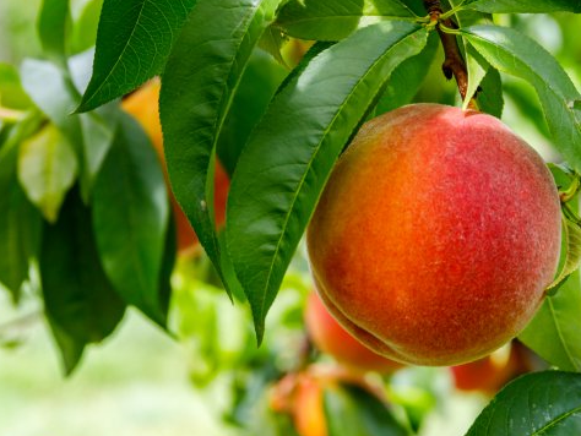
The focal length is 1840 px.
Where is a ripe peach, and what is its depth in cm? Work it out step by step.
Position in the image: (434, 234)
Endpoints: (395, 359), (476, 112)
Apparent size = √((476 - 395)² + (359 - 112)²) = 260 px
True size ≈ 7.5 cm
Distance = focal length × true size / apparent size = 1840 × 7.5 / 260 = 53.1 cm
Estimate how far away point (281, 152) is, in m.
0.502
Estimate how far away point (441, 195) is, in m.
0.529
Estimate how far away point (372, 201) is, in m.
0.531
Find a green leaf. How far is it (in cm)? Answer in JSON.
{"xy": [227, 54], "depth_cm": 50.6}
